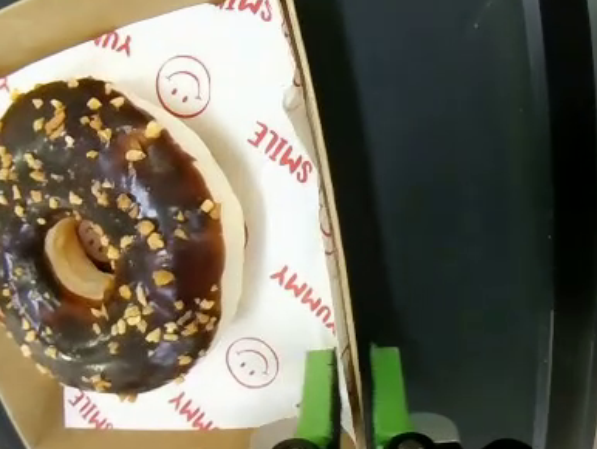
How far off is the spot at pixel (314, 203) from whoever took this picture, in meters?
Its depth is about 0.150 meters.

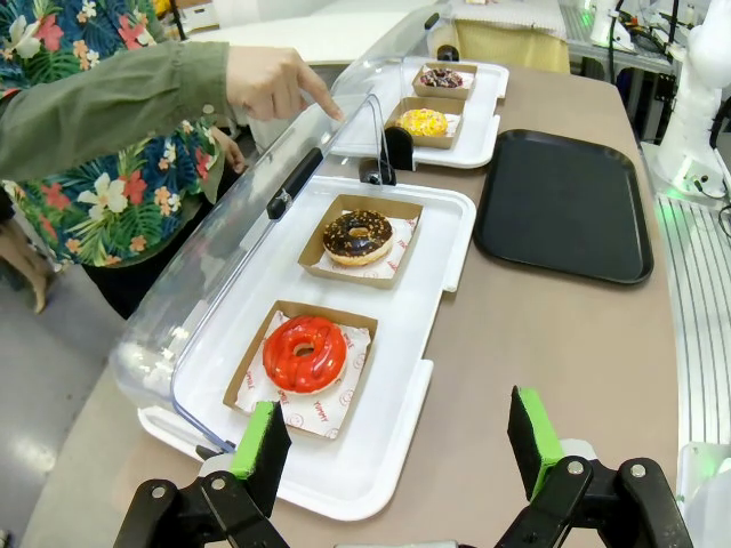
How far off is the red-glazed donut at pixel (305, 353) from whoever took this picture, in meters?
Its depth is about 0.435 meters.

